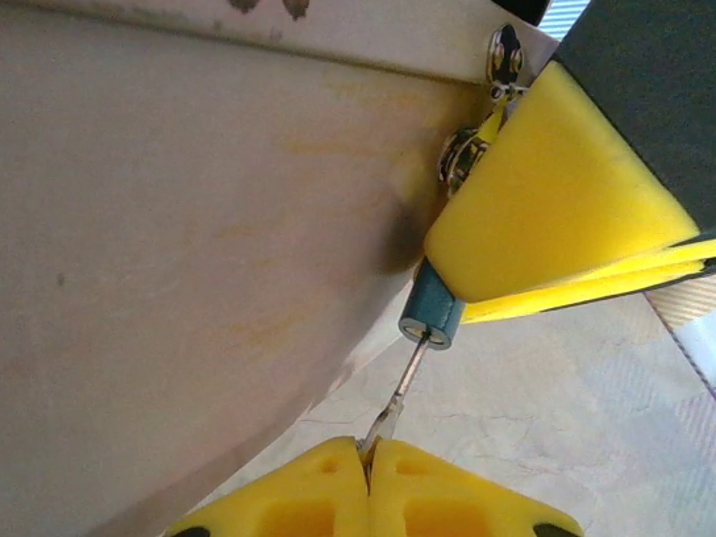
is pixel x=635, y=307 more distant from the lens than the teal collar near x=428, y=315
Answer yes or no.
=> Yes.
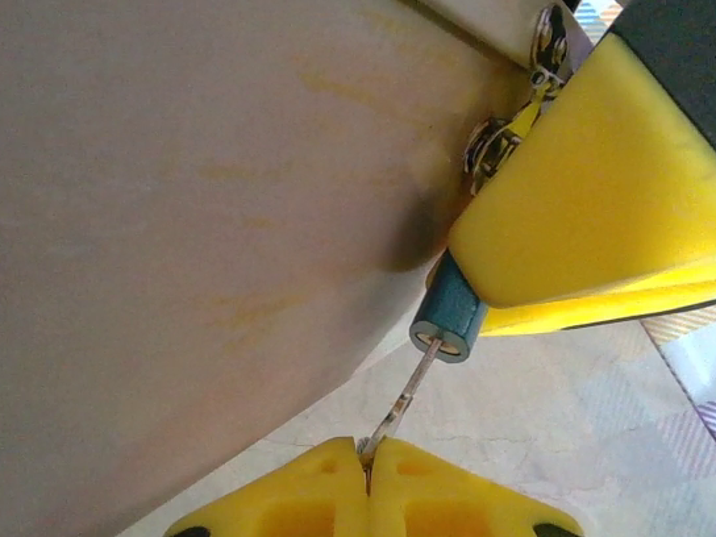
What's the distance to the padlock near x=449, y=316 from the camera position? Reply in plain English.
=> Looks like 85 mm.
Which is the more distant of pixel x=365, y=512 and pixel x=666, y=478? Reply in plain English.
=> Pixel x=666, y=478 sits farther back.
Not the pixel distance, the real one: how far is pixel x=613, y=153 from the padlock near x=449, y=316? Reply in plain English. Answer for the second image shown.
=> Straight line: 35 mm.
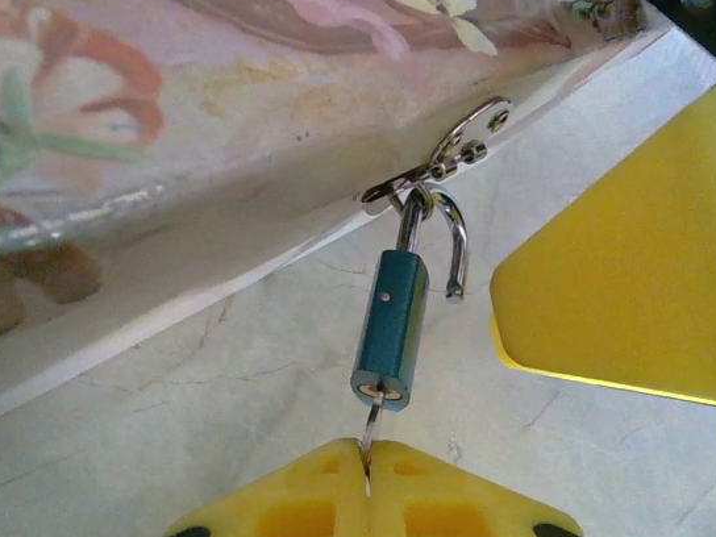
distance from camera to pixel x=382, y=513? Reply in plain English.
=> 66 mm, roughly.
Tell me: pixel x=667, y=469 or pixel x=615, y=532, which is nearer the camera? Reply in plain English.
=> I'd say pixel x=615, y=532.
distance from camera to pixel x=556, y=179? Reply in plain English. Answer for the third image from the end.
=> Depth: 79 mm.
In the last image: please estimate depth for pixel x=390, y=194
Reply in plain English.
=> I'd say 100 mm.
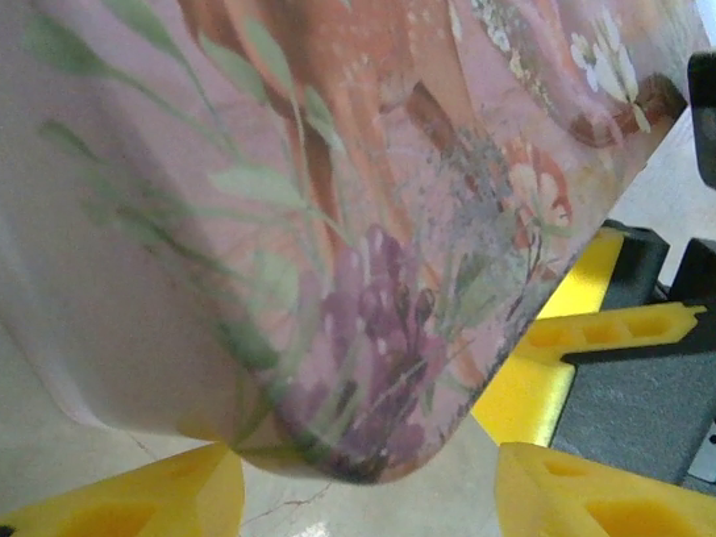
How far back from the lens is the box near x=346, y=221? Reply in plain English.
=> About 59 mm from the camera.
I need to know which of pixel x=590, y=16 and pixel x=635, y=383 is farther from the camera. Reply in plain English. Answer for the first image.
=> Looks like pixel x=635, y=383.
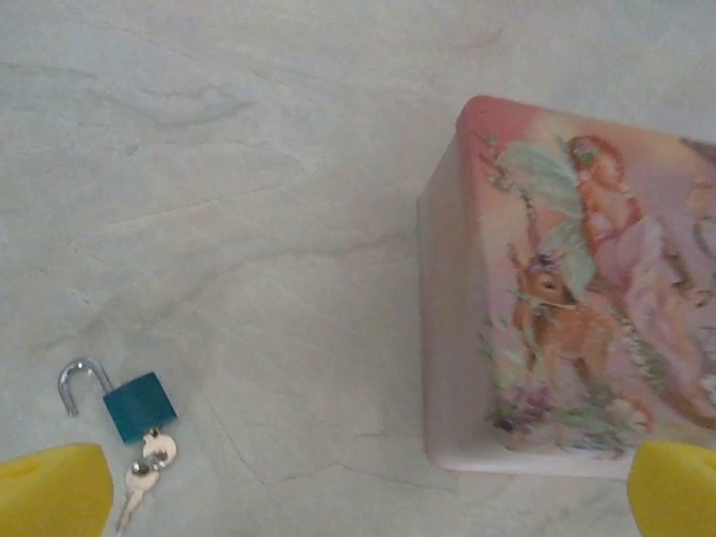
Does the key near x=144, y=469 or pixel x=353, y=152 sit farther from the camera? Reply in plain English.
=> Pixel x=353, y=152 is further.
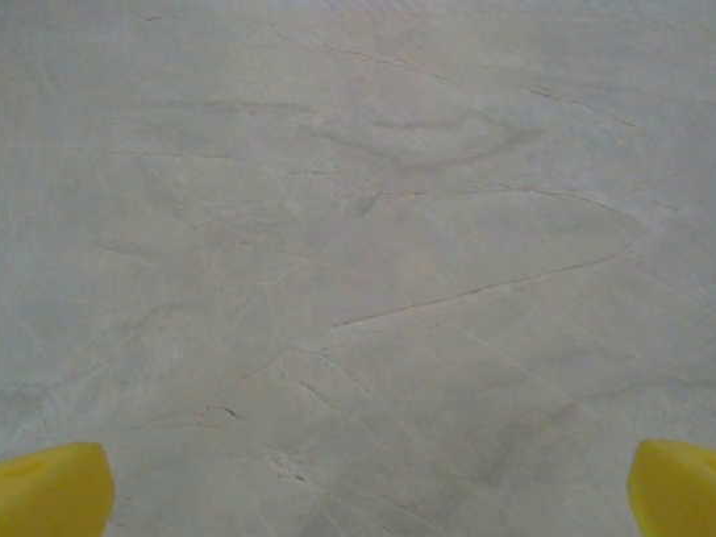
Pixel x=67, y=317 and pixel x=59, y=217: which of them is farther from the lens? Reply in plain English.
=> Farther: pixel x=59, y=217
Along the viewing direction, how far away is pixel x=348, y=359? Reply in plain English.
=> It's about 157 mm away.
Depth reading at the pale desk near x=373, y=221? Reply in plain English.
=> 190 mm or so.
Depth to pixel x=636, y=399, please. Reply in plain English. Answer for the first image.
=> 466 mm.
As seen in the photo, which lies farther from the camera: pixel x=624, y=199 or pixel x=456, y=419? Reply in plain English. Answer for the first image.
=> That's pixel x=456, y=419.
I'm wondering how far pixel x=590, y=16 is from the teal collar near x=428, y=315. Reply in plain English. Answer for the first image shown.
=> The distance is about 55 mm.
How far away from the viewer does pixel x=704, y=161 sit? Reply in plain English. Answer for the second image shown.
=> About 60 mm.
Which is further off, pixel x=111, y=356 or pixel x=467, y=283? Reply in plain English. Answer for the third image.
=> Pixel x=467, y=283, it's more distant.
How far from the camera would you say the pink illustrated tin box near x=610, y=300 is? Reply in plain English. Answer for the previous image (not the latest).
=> That's 224 mm.
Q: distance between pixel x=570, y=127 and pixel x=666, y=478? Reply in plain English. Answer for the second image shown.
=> Straight line: 491 mm.
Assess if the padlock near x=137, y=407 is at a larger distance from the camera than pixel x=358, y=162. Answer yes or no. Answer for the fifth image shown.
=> No.
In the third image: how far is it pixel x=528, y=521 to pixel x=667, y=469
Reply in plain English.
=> 185 mm
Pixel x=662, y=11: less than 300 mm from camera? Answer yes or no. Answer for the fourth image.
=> Yes.
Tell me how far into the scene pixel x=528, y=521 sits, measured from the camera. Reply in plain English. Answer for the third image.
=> It's roughly 64 mm from the lens.
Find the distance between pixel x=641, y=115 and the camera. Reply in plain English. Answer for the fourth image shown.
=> Close to 126 mm.
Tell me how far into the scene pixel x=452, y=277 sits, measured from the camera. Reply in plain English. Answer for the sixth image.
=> Around 175 mm.
